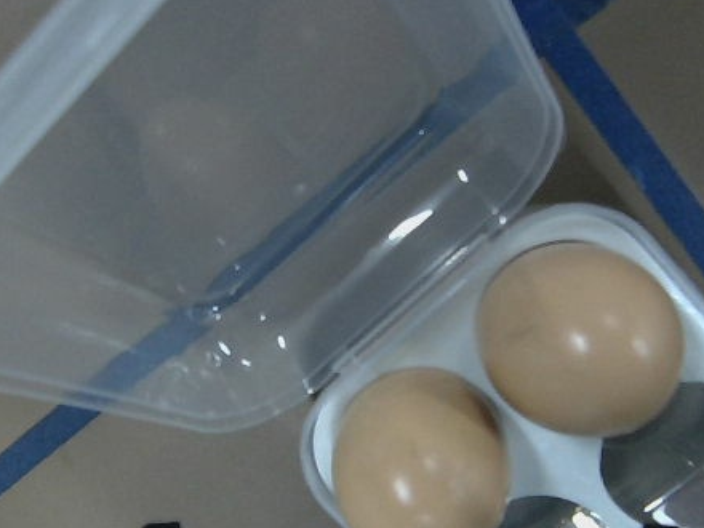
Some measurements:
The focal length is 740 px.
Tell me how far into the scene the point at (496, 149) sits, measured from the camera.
0.20 metres
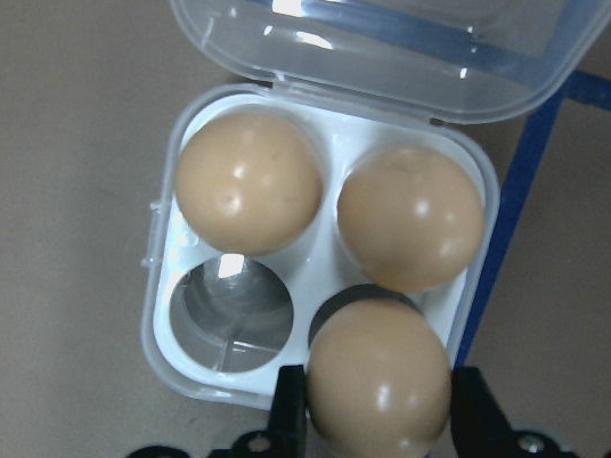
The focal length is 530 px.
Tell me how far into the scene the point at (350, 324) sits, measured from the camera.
0.15 metres
